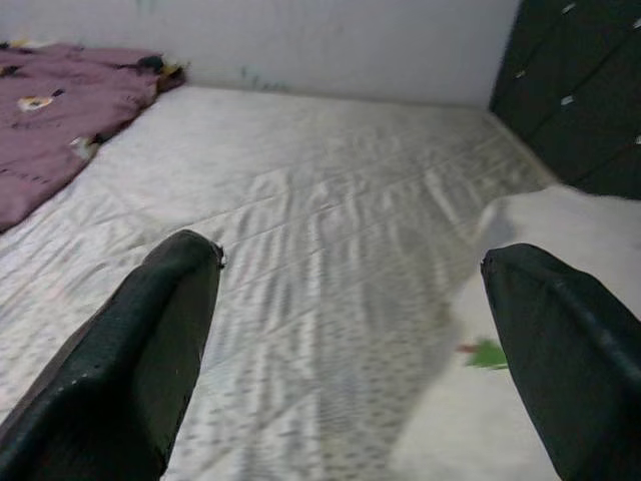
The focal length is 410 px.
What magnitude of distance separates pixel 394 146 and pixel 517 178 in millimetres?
306

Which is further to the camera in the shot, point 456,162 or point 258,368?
point 456,162

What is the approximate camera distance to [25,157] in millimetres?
828

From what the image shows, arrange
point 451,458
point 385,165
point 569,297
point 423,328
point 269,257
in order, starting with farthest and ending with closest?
point 385,165
point 269,257
point 423,328
point 451,458
point 569,297

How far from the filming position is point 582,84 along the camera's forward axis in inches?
36.10

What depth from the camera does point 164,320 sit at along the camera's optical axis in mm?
68

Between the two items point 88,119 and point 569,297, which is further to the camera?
point 88,119

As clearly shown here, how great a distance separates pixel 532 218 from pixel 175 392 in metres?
0.59

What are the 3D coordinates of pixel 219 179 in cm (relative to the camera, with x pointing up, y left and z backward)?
(11.7, 21.1, -86.4)

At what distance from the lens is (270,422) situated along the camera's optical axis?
435 mm

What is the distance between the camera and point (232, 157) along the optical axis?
94.8 cm

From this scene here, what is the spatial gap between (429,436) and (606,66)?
873 millimetres

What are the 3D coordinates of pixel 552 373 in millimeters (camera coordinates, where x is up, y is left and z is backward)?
(-25, -42, -75)

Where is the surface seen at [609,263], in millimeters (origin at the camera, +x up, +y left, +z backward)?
(-30, -321, -458)

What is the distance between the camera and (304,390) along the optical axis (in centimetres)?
46.9

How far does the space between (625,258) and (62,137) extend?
1044 millimetres

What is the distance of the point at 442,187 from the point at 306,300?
1.554 feet

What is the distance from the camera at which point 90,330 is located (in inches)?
2.42

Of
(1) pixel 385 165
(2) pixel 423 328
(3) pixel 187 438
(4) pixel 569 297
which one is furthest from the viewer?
(1) pixel 385 165

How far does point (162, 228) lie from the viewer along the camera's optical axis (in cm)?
70.9

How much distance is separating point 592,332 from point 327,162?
3.016 ft

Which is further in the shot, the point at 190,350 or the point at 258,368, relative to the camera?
the point at 258,368

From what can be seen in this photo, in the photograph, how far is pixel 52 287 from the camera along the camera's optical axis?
575 mm
